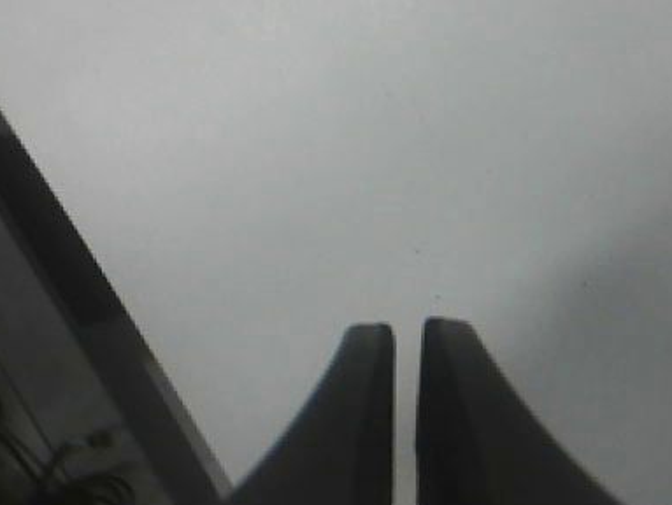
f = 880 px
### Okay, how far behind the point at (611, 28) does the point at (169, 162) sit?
3.6 centimeters more distance.

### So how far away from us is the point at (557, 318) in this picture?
Somewhere near 20.2 centimeters.

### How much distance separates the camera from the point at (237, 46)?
About 20.9 centimeters.

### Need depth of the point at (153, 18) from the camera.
Somewhere near 21.3 centimeters.

